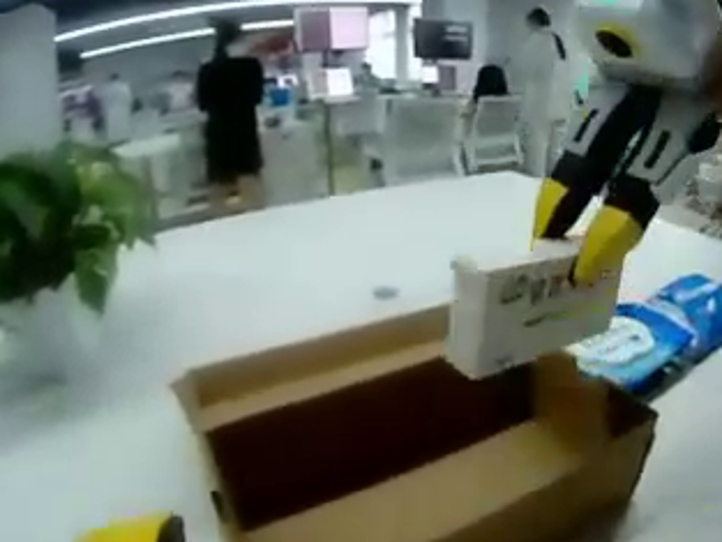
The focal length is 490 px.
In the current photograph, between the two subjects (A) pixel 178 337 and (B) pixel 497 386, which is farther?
(A) pixel 178 337

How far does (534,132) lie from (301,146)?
2.050 metres

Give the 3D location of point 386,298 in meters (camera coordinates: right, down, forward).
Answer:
(0.035, 0.039, 0.682)

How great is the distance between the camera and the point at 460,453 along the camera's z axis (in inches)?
15.36

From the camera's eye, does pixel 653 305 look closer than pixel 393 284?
Yes

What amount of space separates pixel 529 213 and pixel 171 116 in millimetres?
5244

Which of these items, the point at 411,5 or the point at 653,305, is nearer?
the point at 653,305

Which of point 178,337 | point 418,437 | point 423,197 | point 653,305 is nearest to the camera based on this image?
point 418,437

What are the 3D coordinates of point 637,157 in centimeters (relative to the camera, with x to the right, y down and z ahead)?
(15.1, -6.6, 23.4)

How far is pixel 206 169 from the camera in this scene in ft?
9.325

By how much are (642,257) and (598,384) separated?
531 millimetres

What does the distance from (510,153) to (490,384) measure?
10.652 ft

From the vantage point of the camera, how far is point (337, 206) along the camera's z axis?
45.06 inches

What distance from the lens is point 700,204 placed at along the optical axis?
7.351 ft

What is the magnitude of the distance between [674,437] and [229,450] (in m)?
0.387

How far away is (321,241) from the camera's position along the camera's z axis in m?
0.931

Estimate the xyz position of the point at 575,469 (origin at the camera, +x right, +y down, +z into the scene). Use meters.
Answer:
(0.125, 0.120, 0.254)

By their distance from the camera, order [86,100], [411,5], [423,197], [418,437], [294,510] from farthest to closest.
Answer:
[411,5] > [86,100] > [423,197] > [418,437] > [294,510]

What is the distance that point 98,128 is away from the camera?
477.7 cm

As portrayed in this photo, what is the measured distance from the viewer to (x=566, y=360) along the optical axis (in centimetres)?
36.4

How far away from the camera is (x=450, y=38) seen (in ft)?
11.908

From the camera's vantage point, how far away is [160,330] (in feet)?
2.151

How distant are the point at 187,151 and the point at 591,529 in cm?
306.5
